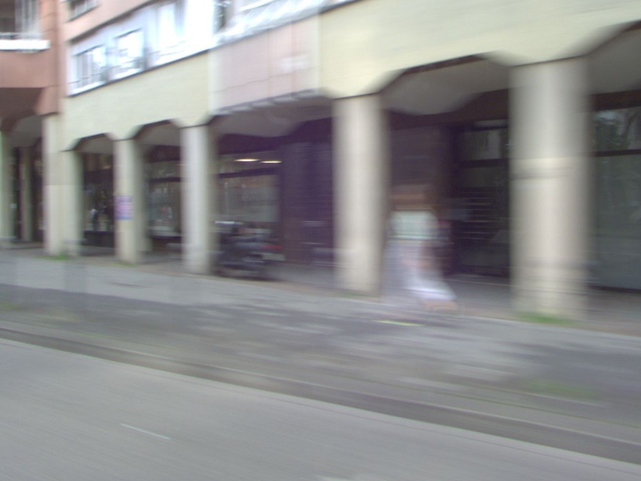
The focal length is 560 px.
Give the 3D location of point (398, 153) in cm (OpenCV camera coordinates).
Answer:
(161, -172, 1145)

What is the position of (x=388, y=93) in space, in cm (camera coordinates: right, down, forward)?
(110, -230, 905)

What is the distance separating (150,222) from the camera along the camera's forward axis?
60.6 feet

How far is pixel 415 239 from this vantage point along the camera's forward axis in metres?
6.71

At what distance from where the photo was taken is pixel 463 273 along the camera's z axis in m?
11.3

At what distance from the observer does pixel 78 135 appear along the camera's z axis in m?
16.3

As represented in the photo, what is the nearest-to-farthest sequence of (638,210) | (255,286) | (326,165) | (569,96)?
(569,96), (638,210), (255,286), (326,165)

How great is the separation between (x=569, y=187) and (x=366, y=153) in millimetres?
3223

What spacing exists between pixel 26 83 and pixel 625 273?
659 inches

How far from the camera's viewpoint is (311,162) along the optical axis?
13227 millimetres

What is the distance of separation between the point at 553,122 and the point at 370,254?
11.2 ft

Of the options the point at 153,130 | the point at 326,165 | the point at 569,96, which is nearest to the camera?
the point at 569,96

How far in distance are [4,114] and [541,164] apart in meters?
18.6

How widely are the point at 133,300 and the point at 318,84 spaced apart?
4.59m

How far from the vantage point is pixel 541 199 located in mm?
7067

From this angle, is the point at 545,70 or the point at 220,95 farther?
the point at 220,95

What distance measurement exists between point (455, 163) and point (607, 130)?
3255mm

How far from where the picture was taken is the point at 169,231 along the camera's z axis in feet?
59.0

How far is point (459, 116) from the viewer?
34.3ft

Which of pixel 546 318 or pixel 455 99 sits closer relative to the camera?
pixel 546 318

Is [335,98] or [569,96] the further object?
[335,98]

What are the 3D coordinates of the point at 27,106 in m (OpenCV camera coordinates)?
(-9.32, -4.09, 17.93)

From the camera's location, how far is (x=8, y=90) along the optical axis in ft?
56.0
